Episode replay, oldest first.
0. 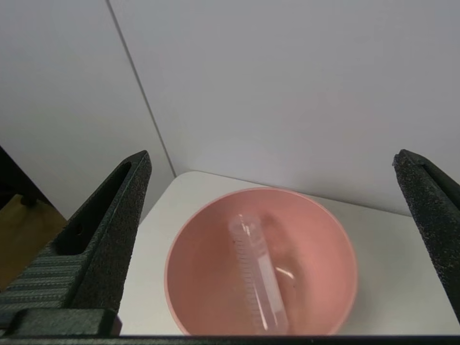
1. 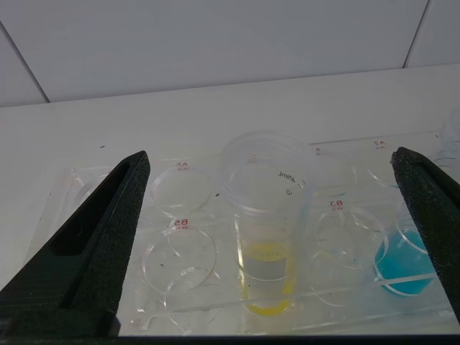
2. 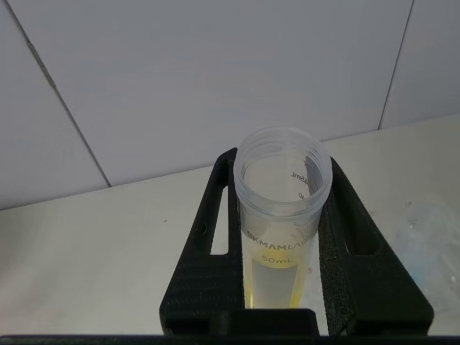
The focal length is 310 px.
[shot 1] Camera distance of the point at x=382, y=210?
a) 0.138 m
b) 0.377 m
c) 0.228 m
c
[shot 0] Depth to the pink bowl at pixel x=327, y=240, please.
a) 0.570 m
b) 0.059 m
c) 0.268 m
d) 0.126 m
c
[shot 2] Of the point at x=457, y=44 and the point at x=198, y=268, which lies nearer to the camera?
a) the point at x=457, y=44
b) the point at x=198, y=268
b
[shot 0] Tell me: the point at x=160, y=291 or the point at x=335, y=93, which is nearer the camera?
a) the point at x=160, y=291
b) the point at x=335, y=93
b
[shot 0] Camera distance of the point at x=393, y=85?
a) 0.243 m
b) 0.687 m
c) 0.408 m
a
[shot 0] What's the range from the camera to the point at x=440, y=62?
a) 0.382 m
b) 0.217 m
b
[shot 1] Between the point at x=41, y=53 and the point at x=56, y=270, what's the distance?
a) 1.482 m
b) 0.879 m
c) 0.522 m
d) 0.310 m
d
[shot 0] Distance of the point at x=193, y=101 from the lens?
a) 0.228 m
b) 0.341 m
b
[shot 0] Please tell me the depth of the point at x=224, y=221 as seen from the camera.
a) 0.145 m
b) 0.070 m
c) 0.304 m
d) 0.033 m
c
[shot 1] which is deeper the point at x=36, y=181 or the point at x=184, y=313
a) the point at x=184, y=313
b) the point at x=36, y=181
b
